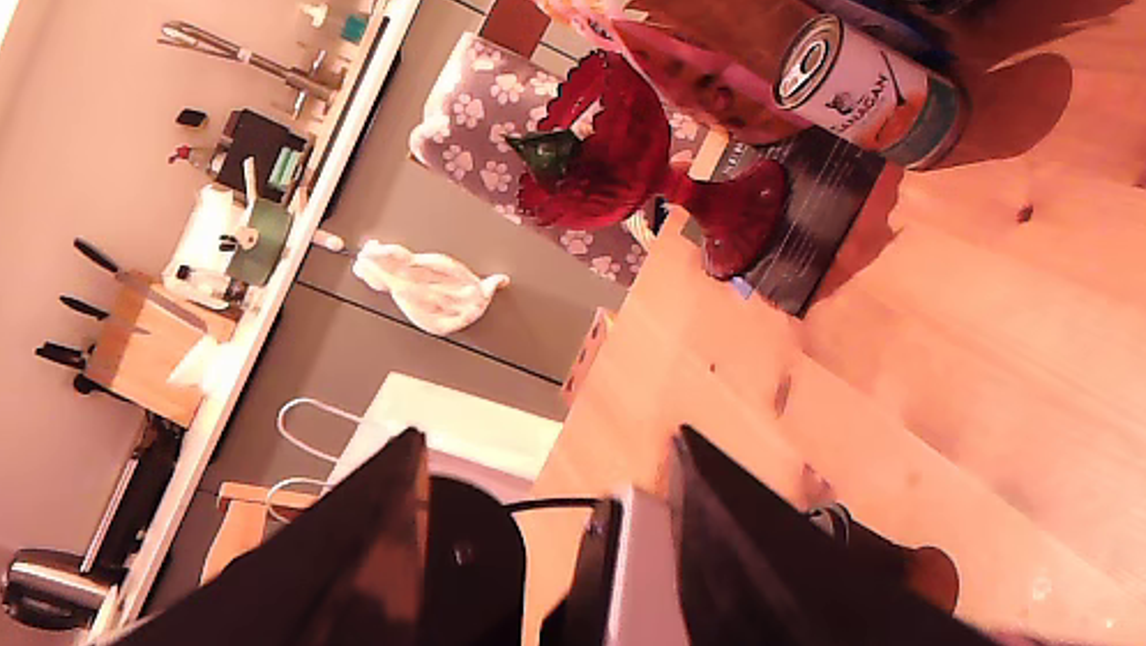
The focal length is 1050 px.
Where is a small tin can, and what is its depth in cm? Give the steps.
Pixel: (842, 79)
Edge pixels: (786, 50), (957, 136)
Size in the image = √((957 − 786)² + (136 − 50)²) = 191 px
Actual size ≈ 10.0 cm
Depth = focal length × actual size / size in the image = 1050 × 10.0 / 191 = 55.0 cm
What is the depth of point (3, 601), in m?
2.295
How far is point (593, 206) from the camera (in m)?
0.675
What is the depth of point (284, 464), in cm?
202.3
